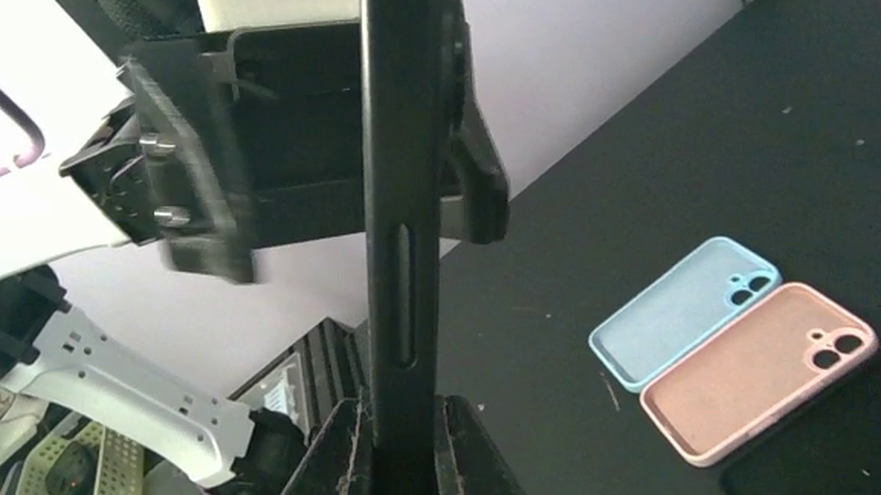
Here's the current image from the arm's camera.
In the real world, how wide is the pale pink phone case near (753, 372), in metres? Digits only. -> 0.079
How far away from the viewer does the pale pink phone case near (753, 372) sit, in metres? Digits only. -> 0.431
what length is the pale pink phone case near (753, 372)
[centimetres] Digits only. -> 15.3
